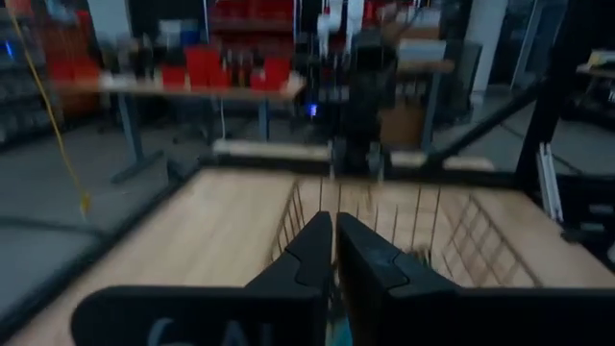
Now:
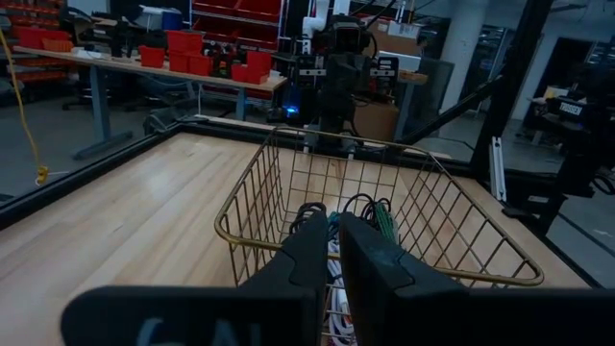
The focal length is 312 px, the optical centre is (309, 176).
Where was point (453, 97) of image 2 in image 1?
[483, 77]
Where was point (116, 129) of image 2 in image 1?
[148, 149]
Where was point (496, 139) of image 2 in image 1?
[544, 146]
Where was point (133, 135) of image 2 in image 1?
[164, 152]
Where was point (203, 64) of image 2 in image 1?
[222, 78]
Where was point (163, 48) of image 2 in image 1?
[183, 66]
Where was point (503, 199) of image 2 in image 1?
[559, 217]
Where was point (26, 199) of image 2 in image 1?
[54, 283]
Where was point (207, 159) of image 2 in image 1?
[231, 201]
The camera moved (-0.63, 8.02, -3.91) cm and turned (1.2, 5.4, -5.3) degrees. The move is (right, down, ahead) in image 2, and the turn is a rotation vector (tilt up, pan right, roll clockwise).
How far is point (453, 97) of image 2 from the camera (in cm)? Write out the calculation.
In image 1: (483, 77)
Lens distortion: small
Corrected for the turn = (483, 77) rotated by (-1.2, -5.4, 5.3) degrees = (453, 103)
Shift in y = 103 - 97 = 6 px, too small to triangulate
Depth by eye ≈ 485.9 cm
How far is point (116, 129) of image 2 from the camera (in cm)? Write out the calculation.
In image 1: (148, 149)
Lens distortion: small
Corrected for the turn = (148, 149) rotated by (-1.2, -5.4, 5.3) degrees = (112, 137)
Shift in y = 137 - 129 = 8 px, too small to triangulate
Depth by eye ≈ 340.0 cm
